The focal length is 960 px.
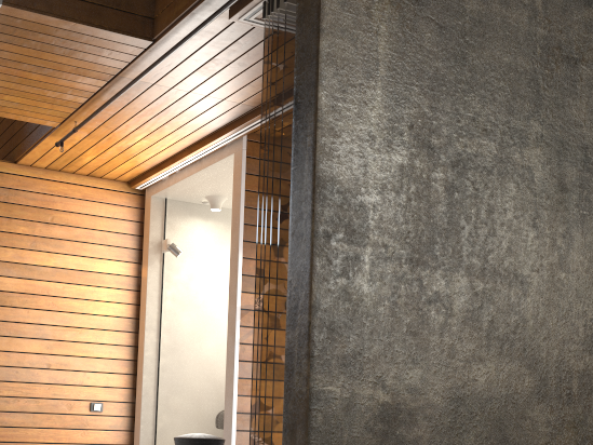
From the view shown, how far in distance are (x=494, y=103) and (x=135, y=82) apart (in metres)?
3.58

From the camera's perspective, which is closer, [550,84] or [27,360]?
[550,84]

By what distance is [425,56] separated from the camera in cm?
325

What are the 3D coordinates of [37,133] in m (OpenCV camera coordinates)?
(-2.18, -0.74, 8.16)

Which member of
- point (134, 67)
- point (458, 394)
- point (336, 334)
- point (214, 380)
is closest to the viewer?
point (336, 334)

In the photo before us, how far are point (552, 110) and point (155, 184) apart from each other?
236 inches

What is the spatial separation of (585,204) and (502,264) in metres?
0.48

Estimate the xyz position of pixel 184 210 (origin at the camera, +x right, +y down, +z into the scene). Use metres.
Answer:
(-1.09, -0.12, 9.34)

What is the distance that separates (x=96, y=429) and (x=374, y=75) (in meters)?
6.38

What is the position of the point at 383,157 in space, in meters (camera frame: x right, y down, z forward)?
(0.28, -0.20, 3.10)

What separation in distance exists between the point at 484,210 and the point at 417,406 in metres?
0.73

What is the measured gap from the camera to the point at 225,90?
6785 mm

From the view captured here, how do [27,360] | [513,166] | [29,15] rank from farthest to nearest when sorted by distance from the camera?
1. [27,360]
2. [29,15]
3. [513,166]

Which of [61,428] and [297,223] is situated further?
[61,428]

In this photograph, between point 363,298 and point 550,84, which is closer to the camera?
point 363,298

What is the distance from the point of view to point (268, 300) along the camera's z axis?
4.80 meters

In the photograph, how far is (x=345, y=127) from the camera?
9.96ft

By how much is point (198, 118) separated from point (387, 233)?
453cm

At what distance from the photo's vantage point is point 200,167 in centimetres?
827

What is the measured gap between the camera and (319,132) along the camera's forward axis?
2.98 metres

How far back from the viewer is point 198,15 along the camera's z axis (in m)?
5.63

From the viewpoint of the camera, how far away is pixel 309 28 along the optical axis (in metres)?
3.10

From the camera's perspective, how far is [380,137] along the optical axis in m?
3.10
